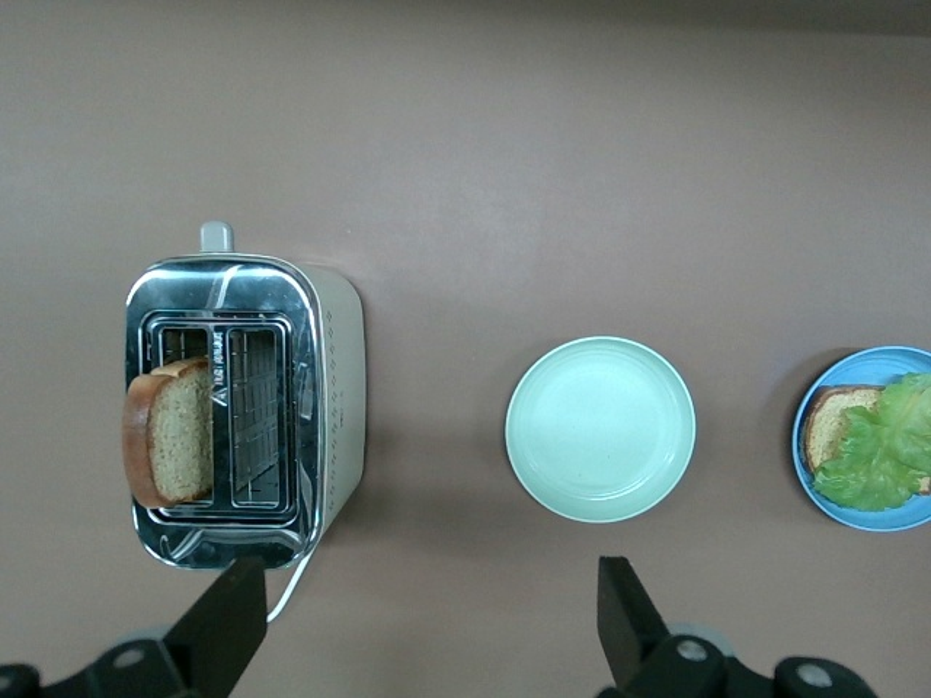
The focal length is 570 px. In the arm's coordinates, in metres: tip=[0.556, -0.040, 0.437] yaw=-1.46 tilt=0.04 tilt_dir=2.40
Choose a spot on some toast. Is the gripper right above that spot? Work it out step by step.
Toast: pixel (170, 436)
Where the gripper would land: (472, 367)
Offset right in the picture ≈ -0.213 m
Offset up in the picture ≈ -0.020 m
Picture right, in the arm's axes = (cos(yaw), sin(yaw)) = (cos(-1.46), sin(-1.46)) = (0.111, -0.994)
Picture up, in the arm's axes = (-sin(yaw), cos(yaw)) = (0.994, 0.111)
Move = offset right × picture right + offset up × picture up = -0.213 × (0.111, -0.994) + (-0.020) × (0.994, 0.111) = (-0.044, 0.210) m
New position = tip + move = (0.556, -0.040) + (-0.044, 0.210) = (0.512, 0.170) m
Length of the move = √((-0.044)² + 0.210²) = 0.215 m
Lined up (within 0.02 m)? 0.215 ≥ 0.02, so no
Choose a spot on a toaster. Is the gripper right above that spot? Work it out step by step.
Toaster: pixel (332, 393)
Where the gripper would land: (472, 367)
Offset right in the picture ≈ -0.110 m
Offset up in the picture ≈ 0.001 m
Picture right, in the arm's axes = (cos(yaw), sin(yaw)) = (cos(-1.46), sin(-1.46)) = (0.111, -0.994)
Picture up, in the arm's axes = (-sin(yaw), cos(yaw)) = (0.994, 0.111)
Move = offset right × picture right + offset up × picture up = -0.110 × (0.111, -0.994) + 0.001 × (0.994, 0.111) = (-0.011, 0.109) m
New position = tip + move = (0.556, -0.040) + (-0.011, 0.109) = (0.545, 0.069) m
Length of the move = √((-0.011)² + 0.109²) = 0.110 m
Lined up (within 0.02 m)? 0.110 ≥ 0.02, so no
